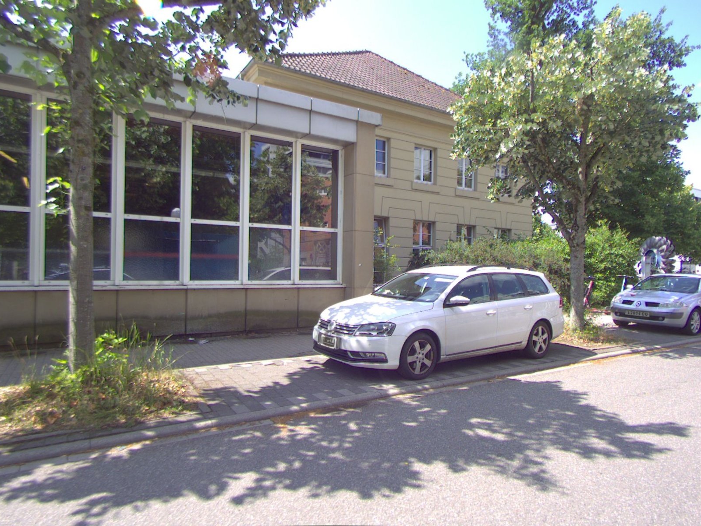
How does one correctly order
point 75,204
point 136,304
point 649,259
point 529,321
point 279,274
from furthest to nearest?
point 649,259
point 279,274
point 136,304
point 529,321
point 75,204

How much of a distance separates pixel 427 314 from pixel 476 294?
1.06 m

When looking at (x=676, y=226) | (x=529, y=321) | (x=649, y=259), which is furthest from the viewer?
(x=676, y=226)

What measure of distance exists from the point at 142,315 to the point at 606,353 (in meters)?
8.31

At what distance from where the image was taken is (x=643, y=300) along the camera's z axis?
10.6 meters

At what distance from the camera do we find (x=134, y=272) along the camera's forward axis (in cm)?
848

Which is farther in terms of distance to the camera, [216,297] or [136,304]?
[216,297]

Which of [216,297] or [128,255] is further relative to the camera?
[216,297]

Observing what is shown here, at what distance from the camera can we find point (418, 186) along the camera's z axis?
18.7m

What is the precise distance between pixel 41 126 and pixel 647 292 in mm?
12461

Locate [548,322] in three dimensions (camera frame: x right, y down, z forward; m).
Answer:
(3.37, 0.97, 7.48)

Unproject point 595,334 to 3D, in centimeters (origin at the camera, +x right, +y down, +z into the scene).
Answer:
(509, 142, 918)

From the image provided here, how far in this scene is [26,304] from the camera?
6.70 m

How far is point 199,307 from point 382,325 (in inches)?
165

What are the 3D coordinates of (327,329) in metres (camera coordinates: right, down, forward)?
(-0.33, 0.89, 5.96)

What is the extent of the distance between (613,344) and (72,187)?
30.2 feet

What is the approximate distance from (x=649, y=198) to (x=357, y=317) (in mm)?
28731

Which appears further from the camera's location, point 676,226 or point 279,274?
point 676,226

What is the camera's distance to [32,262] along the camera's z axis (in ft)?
22.5

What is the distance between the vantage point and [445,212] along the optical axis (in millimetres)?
19621

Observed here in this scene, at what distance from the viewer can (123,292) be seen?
7469 millimetres

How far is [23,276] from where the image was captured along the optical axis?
6893 mm

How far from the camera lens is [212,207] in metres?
19.9
